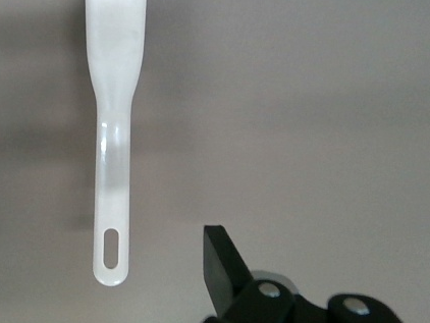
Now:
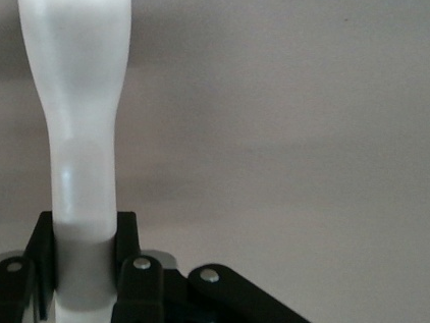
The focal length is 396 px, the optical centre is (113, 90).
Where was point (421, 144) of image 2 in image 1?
[320, 122]
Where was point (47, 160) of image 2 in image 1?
[92, 126]
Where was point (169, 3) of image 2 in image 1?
[169, 35]
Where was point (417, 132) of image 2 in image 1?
[317, 115]
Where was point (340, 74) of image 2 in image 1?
[271, 79]
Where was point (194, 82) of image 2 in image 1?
[183, 81]
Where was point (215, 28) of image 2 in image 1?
[196, 49]
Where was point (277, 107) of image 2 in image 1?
[233, 97]
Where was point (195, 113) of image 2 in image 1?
[183, 100]
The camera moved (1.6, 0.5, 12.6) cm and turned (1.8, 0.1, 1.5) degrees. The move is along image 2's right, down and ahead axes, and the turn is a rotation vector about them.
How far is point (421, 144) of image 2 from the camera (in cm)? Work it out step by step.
Match in image 1: (320, 122)
Lens distortion: small
Without the rotation = (320, 122) rotated by (-1.8, -0.1, -1.5) degrees = (321, 129)
Shift in x = 321 - 421 = -100 px
Pixels from centre = 321 - 113 = 208 px
Depth = (focal length * move right - pixels from centre * move ahead) / shift = (396 * 1.6 - 208 * 12.6) / (-100) = (633.6 - 2620.8) / (-100) = -1987.2 / (-100) = 19.9 cm
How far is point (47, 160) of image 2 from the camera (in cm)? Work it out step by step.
Match in image 1: (92, 126)
Lens distortion: small
Without the rotation = (92, 126) rotated by (-1.8, -0.1, -1.5) degrees = (92, 139)
Shift in x = 92 - 47 = 45 px
Pixels from centre = 92 - 113 = -21 px
Depth = (focal length * move right - pixels from centre * move ahead) / shift = (396 * 1.6 - (-21) * 12.6) / 45 = (633.6 - (-264.6)) / 45 = 898.2 / 45 = 20.0 cm
